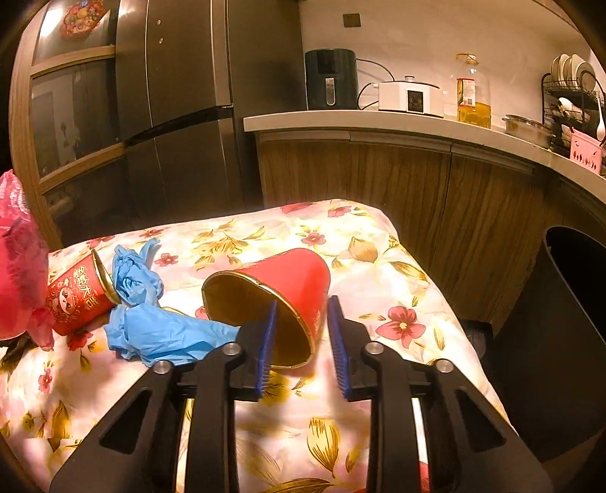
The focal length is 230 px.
Measured from the camera, the surface at [462, 275] is sixty-seven centimetres away.
Comparing how far the surface at [469, 167] and the surface at [127, 201] are from the camera, the nearer is the surface at [469, 167].
Seen from the camera, the surface at [354, 431] lies at a depth of ten centimetres.
